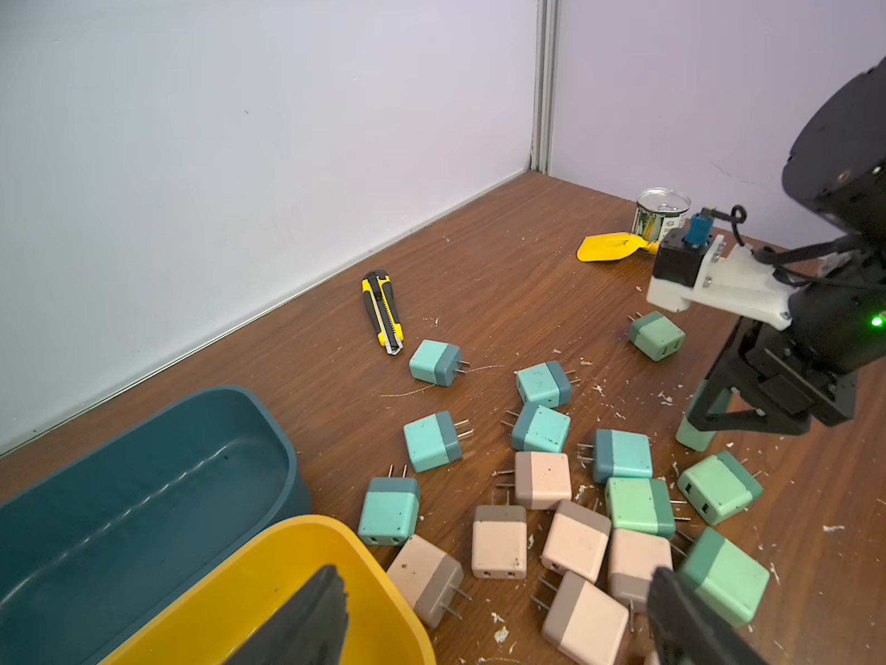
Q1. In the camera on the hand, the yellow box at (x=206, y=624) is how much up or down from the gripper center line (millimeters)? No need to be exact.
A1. Down 159 mm

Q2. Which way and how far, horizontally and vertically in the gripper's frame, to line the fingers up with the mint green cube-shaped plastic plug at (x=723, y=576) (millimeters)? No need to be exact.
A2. Right 160 mm and down 149 mm

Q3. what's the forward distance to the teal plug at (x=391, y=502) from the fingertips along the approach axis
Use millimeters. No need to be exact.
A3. Roughly 156 mm

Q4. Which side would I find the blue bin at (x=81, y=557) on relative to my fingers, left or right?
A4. Left

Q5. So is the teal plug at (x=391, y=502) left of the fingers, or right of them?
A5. Left

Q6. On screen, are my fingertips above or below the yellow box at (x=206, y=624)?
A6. Above

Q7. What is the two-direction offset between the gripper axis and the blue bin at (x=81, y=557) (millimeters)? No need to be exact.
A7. Left 337 mm and down 183 mm

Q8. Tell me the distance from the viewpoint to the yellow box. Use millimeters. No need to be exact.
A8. Roughly 238 mm

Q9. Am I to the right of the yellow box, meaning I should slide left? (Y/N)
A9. Y

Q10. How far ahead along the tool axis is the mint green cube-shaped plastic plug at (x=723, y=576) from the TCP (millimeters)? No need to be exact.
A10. Roughly 103 mm

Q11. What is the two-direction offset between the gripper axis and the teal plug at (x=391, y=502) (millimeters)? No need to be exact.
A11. Left 79 mm and down 140 mm

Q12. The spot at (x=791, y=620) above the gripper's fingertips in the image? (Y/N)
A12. N

